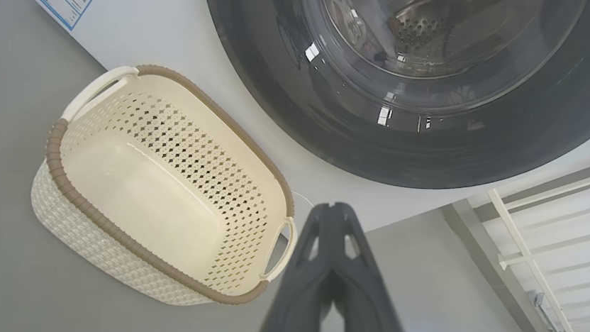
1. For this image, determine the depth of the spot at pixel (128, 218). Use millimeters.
It's roughly 498 mm from the lens.
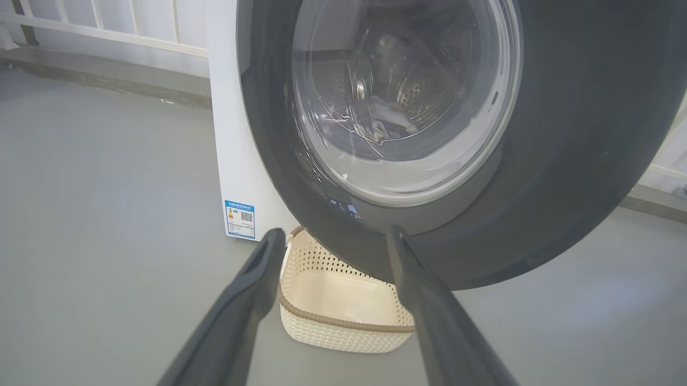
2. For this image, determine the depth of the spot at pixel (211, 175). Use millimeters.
It's roughly 837 mm from the lens.
